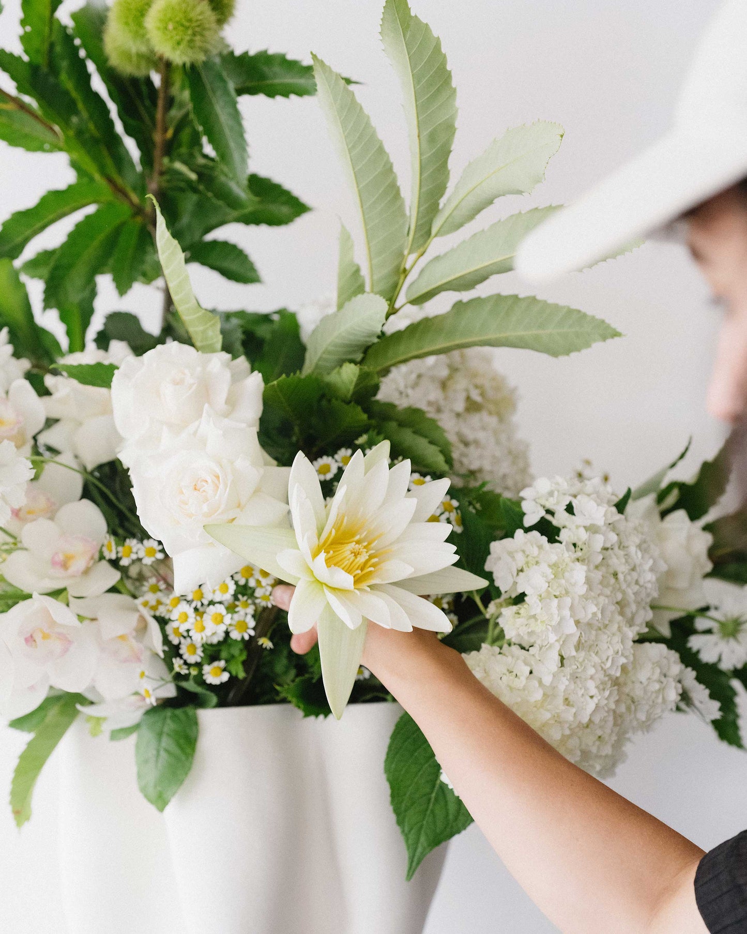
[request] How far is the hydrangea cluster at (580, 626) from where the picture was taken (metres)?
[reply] About 0.631 m
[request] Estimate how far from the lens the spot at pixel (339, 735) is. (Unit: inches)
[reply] About 26.8 in
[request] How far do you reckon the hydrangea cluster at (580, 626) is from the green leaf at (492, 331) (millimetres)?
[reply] About 181 mm
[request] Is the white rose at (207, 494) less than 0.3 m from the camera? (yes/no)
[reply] No
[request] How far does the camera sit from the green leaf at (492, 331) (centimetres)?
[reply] About 65.6 cm
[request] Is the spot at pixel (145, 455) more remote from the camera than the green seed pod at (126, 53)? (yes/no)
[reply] No
